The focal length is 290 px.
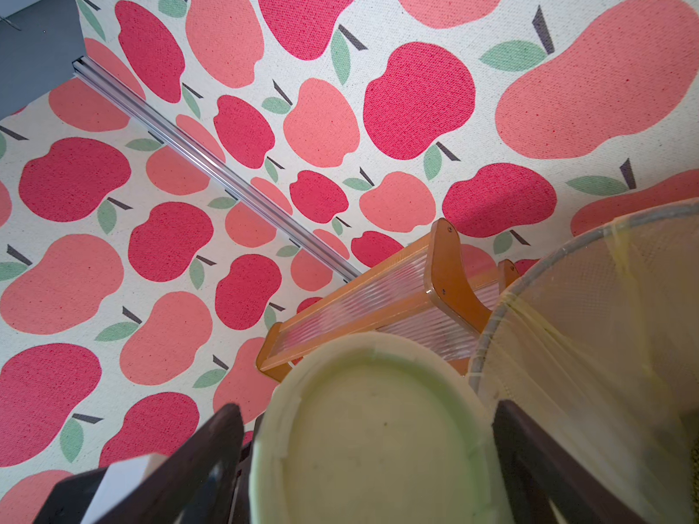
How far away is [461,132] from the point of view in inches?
16.41

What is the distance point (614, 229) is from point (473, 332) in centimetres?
14.8

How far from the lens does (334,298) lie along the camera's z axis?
51.1 cm

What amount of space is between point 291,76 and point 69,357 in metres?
0.637

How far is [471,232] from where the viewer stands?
1.814 ft

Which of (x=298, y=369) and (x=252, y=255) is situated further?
(x=252, y=255)

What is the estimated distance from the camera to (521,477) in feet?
0.266

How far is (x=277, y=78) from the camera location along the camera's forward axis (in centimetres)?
49.8

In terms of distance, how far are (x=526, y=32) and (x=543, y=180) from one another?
0.617 ft

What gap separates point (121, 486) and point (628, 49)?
48.3 centimetres

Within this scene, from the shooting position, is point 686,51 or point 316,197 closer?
point 686,51

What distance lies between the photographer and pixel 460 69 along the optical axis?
356 mm

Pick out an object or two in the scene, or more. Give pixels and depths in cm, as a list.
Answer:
- bin [579, 245]: 22.1 cm

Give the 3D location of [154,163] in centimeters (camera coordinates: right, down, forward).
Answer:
(-46.5, -22.2, 72.0)

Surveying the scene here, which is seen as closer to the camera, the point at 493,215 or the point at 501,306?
the point at 501,306

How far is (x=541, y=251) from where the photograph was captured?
508mm

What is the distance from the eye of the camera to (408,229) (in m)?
0.634

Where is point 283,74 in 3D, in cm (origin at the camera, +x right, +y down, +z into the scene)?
(-10.9, -29.2, 48.6)
